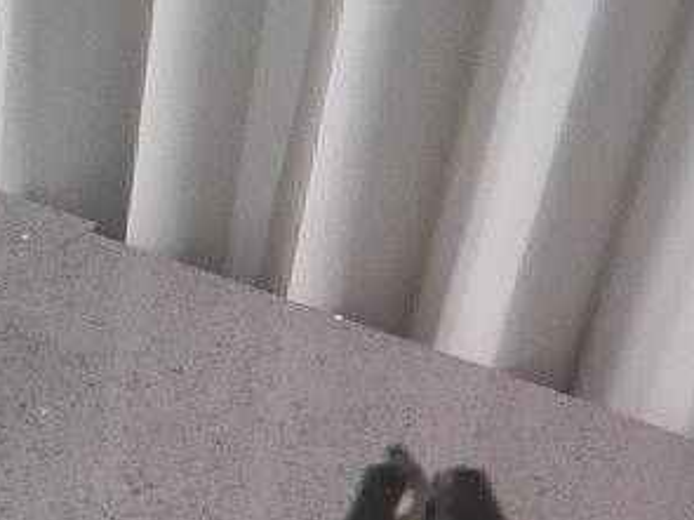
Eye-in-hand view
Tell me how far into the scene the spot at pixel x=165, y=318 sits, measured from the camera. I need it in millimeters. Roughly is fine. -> 725
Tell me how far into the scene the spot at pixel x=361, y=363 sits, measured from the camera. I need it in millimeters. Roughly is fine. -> 723
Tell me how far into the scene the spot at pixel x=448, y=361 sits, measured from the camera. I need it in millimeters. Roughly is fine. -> 744
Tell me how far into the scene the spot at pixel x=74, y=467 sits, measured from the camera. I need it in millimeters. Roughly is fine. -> 590
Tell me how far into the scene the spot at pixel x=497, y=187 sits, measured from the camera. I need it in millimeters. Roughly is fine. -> 702
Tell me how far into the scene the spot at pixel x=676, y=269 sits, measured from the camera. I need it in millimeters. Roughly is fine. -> 697
